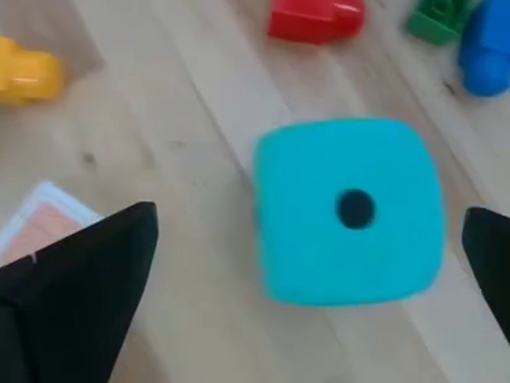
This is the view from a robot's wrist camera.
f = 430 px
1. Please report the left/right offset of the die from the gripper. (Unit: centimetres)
Right: 2 cm
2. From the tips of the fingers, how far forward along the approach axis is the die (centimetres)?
6 cm
